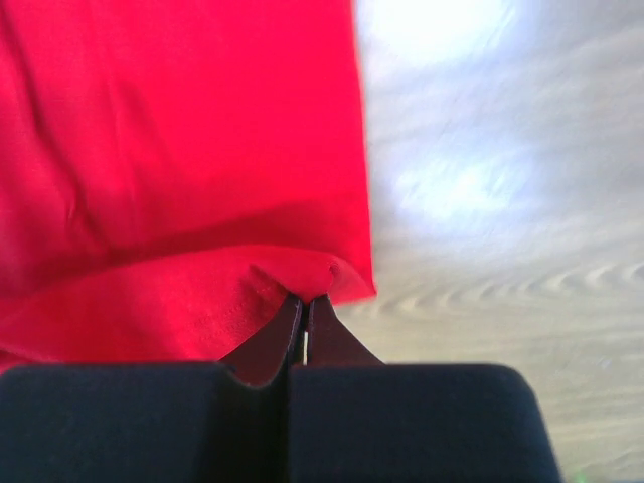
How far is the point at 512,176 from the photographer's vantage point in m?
0.207

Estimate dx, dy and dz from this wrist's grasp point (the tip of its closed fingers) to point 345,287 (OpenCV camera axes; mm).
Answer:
(18, 5, 74)

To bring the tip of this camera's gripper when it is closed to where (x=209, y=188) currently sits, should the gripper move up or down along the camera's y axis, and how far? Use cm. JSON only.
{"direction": "up", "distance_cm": 4.8}

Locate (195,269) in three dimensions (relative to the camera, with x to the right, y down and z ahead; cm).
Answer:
(-6.7, 1.3, 20.5)

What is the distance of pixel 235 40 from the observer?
0.178m

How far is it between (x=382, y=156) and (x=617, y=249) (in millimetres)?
147

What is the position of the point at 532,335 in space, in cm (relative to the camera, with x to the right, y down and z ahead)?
(13.2, 5.8, 24.8)

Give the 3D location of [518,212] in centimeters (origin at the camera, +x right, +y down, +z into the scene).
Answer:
(10.6, -1.7, 21.5)

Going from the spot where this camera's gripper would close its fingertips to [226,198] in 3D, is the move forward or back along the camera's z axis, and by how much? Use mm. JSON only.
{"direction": "forward", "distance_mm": 60}

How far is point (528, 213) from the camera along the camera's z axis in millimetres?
215

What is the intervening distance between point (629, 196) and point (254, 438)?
0.240 m

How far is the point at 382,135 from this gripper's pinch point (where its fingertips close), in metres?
0.096

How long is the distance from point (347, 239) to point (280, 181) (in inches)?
1.90

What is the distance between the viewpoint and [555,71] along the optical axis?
0.610 ft

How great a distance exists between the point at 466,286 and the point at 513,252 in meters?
0.033

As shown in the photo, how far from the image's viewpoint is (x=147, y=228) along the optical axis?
0.216 m

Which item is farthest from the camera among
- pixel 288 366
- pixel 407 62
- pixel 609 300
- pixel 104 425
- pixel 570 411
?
pixel 570 411

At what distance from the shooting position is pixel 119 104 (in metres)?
0.190

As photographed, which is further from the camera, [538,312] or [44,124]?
[538,312]

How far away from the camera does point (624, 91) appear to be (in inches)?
7.45

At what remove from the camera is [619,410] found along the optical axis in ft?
0.895

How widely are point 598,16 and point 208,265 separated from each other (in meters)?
0.217

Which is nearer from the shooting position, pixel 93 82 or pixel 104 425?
pixel 104 425

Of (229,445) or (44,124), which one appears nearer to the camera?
(229,445)

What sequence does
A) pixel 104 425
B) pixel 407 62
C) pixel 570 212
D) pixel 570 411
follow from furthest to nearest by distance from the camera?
pixel 570 411, pixel 570 212, pixel 407 62, pixel 104 425

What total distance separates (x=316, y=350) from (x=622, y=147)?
0.205 meters

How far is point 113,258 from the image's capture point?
8.78 inches
